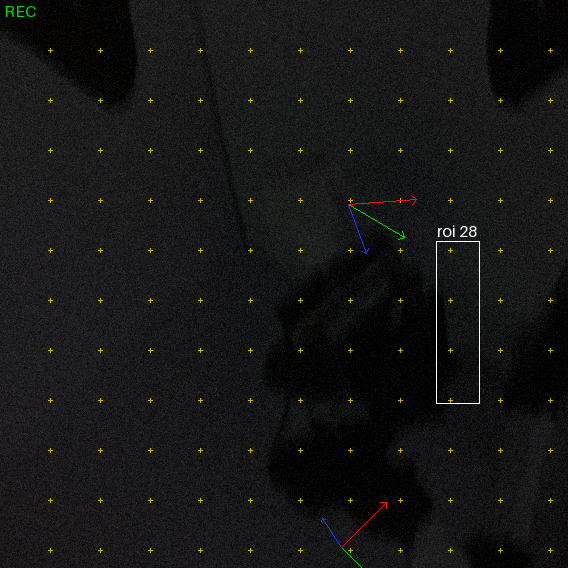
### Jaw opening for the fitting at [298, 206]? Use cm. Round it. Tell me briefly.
It's about 4 centimetres across.

